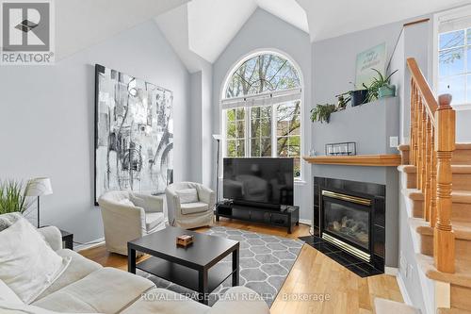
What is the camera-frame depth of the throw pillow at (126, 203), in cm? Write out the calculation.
Opposite edges: (118, 200), (134, 205)
Actual size across the view ≈ 23.8 cm
Size in pixels = √((134 − 118)² + (205 − 200)²) = 17 px
Focal length ≈ 230 px
Distance = focal length × actual size / size in pixels = 230 × 23.8 / 17 = 322.0 cm
